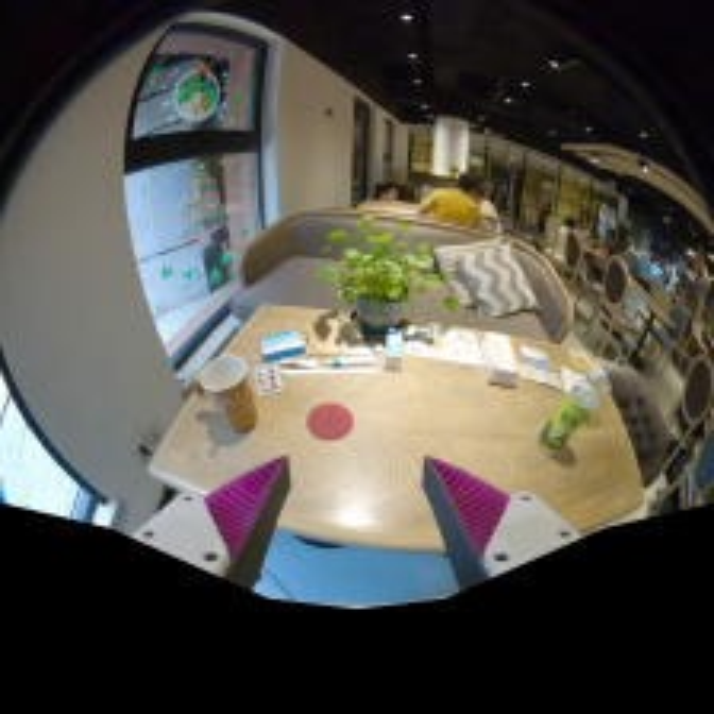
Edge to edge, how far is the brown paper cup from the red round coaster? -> 9.2 centimeters
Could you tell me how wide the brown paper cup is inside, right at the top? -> 8.3 centimeters
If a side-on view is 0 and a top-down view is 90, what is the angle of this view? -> 40 deg
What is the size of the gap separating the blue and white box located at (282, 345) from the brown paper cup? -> 13.8 centimeters
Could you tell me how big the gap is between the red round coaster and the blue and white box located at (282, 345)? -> 16.7 centimeters
